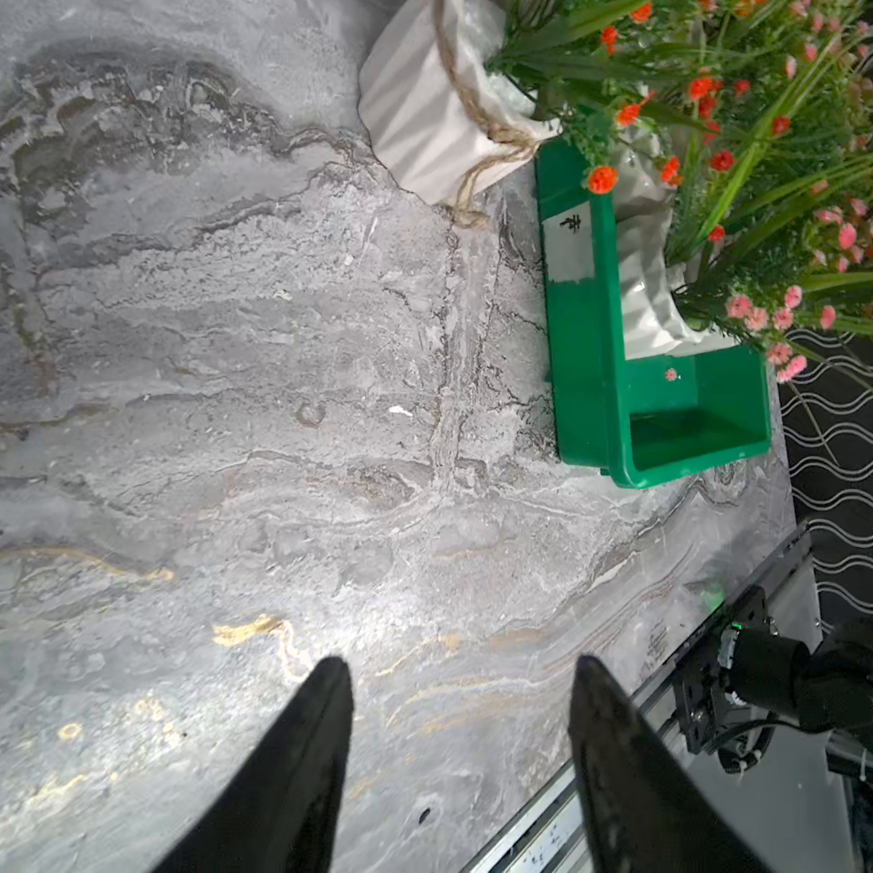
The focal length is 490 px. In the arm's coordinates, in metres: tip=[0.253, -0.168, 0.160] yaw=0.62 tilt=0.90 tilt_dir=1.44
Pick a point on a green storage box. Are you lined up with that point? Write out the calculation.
Green storage box: pixel (671, 413)
Going straight down, the gripper lands at: (235, 581)
Offset right in the image: about 0.374 m
Offset up in the image: about 0.098 m
Image right, in the arm's axes = (cos(yaw), sin(yaw)) = (cos(0.62), sin(0.62)) = (0.814, 0.581)
Image up, in the arm's axes = (-sin(yaw), cos(yaw)) = (-0.581, 0.814)
Move = offset right * image right + offset up * image up = 0.374 * (0.814, 0.581) + 0.098 * (-0.581, 0.814) = (0.247, 0.297) m
Goal = tip + move = (0.253, -0.168) + (0.247, 0.297) = (0.500, 0.129) m
Distance to move = sqrt(0.247^2 + 0.297^2) = 0.386 m
Lined up (within 0.02 m)? 0.386 >= 0.02, so no
